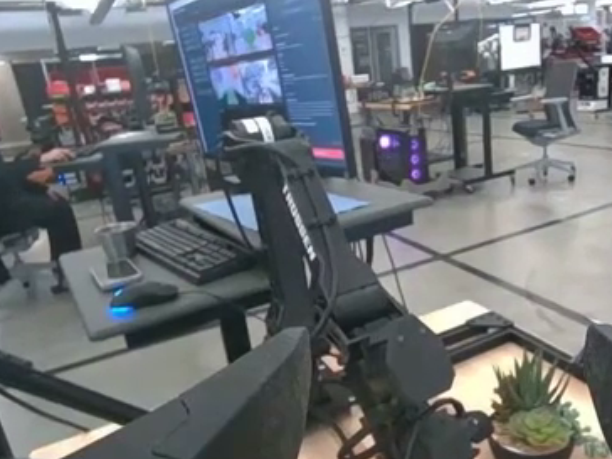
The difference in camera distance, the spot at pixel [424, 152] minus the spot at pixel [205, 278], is 3.98 meters.
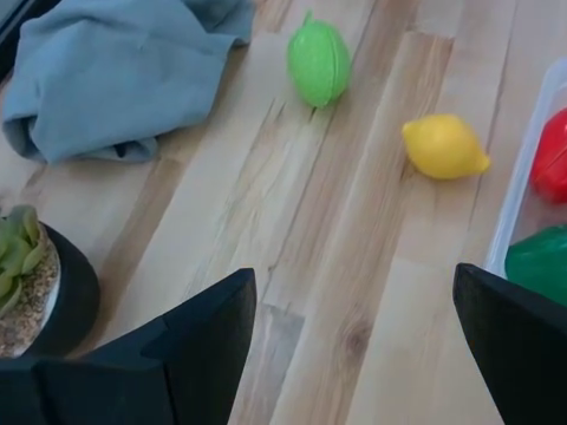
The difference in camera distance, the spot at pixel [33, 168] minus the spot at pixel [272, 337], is 0.09 meters.
